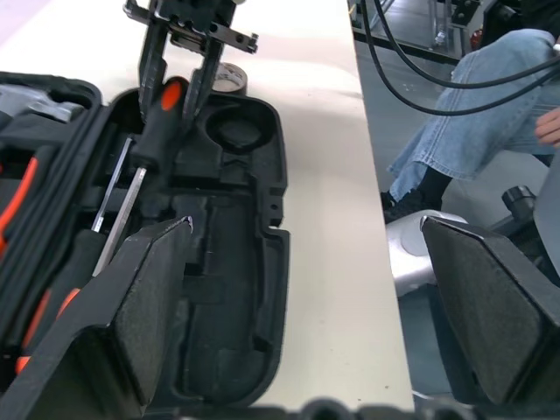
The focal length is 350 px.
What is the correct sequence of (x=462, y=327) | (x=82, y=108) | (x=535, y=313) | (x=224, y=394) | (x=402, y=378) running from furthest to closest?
(x=82, y=108), (x=402, y=378), (x=224, y=394), (x=462, y=327), (x=535, y=313)

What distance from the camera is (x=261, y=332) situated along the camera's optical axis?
0.186 meters

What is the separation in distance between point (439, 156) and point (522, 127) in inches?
7.81

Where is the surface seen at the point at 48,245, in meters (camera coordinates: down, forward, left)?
(0.021, 0.199, 0.135)

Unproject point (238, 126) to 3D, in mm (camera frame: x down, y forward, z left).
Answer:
(-72, 298, 36)

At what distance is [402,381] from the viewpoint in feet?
0.663

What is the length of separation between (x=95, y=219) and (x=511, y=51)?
978 millimetres

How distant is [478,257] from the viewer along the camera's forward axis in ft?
0.249

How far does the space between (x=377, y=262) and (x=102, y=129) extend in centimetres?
22.9

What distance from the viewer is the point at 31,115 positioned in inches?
10.51

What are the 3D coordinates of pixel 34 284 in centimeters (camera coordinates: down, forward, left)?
(4.1, 18.6, 13.4)

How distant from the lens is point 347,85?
395 millimetres

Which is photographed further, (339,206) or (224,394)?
(339,206)

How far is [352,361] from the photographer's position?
206 millimetres

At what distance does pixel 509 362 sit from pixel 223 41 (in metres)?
0.243

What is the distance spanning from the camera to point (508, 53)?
0.823 metres

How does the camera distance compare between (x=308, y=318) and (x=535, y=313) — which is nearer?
(x=535, y=313)

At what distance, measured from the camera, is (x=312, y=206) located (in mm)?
276

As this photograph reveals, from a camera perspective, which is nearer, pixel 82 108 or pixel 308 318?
pixel 308 318

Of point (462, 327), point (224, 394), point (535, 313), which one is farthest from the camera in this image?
point (224, 394)

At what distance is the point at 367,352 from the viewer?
21.1cm

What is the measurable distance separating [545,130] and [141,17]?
1.909 feet

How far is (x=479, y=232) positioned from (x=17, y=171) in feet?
0.939
